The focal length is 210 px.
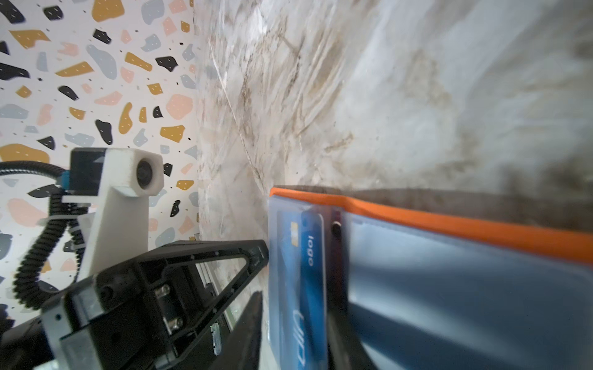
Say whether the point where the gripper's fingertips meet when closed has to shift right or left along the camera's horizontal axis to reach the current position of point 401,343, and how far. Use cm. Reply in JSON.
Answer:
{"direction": "right", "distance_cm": 3.5}

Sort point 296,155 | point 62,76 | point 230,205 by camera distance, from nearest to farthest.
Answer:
point 296,155 → point 230,205 → point 62,76

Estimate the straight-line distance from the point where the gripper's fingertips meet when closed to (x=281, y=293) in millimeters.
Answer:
26

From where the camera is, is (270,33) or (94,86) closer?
(270,33)

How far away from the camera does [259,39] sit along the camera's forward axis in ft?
0.549

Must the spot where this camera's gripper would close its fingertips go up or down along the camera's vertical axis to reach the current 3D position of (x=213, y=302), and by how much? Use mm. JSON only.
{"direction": "down", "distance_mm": 22}

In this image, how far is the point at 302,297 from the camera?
9.7 cm

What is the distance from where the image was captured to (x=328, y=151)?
102mm

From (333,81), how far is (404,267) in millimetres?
79

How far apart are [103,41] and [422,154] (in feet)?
2.060

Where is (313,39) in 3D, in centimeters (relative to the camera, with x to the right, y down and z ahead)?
(1.1, -7.1, 10.9)

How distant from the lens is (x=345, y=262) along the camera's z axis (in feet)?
0.284

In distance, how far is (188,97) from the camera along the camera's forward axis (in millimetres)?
518

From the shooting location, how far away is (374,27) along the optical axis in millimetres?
78

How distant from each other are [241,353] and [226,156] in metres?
0.229

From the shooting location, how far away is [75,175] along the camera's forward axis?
138 millimetres

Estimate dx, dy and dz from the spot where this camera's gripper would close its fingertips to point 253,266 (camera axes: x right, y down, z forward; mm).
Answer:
(-26, 3, 49)

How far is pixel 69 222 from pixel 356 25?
0.210 m

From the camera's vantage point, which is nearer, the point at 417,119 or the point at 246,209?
the point at 417,119

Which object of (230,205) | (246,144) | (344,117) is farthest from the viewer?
(230,205)

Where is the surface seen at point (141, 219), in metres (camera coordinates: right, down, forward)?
(-0.120, 0.027, 0.165)

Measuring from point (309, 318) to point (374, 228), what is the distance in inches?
1.98

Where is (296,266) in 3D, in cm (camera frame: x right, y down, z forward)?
(0.2, 3.9, 10.4)

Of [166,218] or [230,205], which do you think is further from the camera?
[166,218]

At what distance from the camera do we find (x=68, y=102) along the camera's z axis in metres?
0.418

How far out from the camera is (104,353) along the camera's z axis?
0.103 m

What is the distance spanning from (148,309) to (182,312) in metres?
0.019
